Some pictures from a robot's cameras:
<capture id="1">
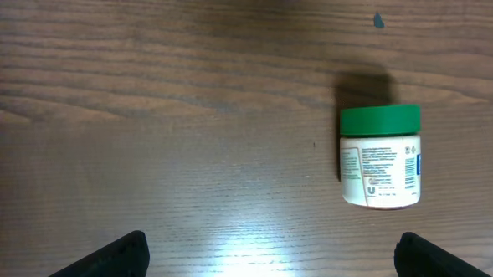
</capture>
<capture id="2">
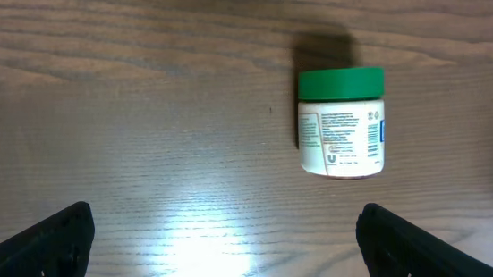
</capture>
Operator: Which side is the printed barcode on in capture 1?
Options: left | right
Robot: right
